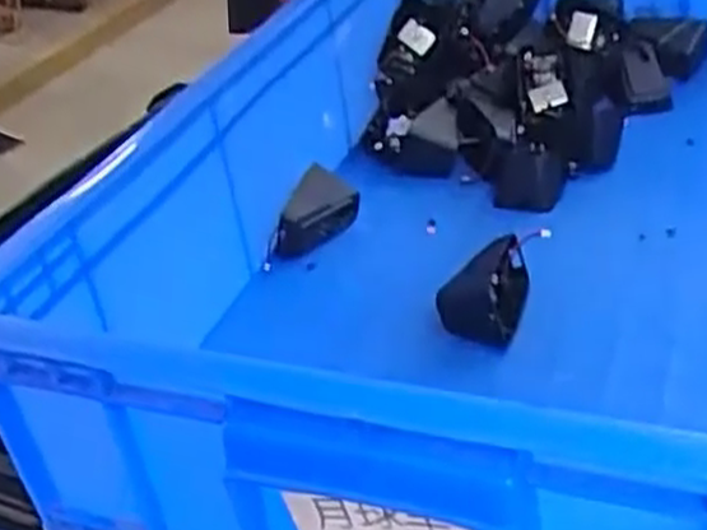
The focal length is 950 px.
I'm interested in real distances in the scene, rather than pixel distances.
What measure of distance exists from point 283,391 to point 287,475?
0.034 meters

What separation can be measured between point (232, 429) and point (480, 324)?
0.781ft

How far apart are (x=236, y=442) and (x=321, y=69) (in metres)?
0.426

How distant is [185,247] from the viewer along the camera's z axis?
1.990ft

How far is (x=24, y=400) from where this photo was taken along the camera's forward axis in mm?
406

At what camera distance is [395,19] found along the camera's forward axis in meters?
0.794

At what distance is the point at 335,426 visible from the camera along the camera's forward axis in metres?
0.323

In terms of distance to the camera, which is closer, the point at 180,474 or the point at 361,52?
the point at 180,474

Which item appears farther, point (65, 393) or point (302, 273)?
point (302, 273)

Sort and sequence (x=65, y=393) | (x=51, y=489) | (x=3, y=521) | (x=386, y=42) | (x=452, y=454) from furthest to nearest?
(x=386, y=42) → (x=3, y=521) → (x=51, y=489) → (x=65, y=393) → (x=452, y=454)

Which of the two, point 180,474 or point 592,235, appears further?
point 592,235

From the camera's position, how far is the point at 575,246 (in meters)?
0.645

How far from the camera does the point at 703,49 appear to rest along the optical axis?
83.2cm

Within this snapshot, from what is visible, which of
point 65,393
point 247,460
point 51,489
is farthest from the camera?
point 51,489

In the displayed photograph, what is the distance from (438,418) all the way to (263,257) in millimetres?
328

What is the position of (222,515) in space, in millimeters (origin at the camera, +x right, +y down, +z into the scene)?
(-57, 108, 409)

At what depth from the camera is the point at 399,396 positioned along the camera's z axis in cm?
31.9

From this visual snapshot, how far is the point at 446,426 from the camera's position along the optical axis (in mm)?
308

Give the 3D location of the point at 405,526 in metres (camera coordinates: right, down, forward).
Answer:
(0.021, 0.103, 0.372)

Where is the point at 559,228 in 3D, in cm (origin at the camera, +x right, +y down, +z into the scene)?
(14.2, -2.5, 65.3)

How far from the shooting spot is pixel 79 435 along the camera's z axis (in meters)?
0.407

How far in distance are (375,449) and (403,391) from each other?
0.073 ft

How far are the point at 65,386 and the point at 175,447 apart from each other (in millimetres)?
52
